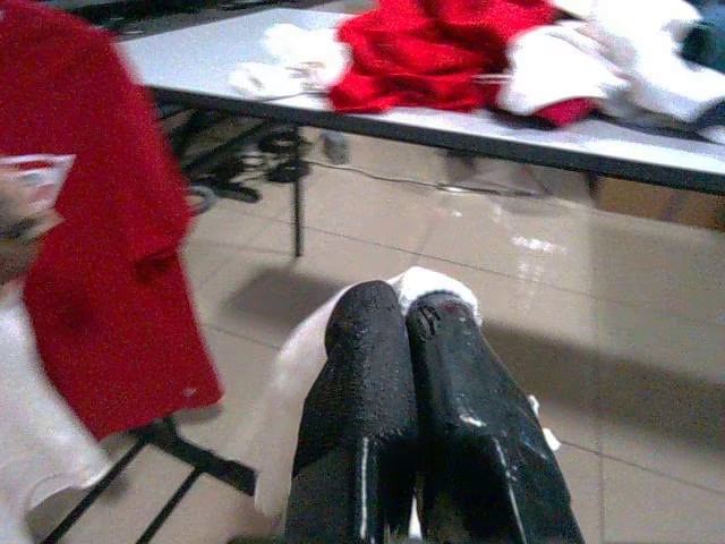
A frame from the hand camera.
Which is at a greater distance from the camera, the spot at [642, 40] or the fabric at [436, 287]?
the spot at [642, 40]

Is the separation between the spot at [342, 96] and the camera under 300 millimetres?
no

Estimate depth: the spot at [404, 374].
67 millimetres

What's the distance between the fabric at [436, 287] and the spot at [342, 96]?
429 millimetres

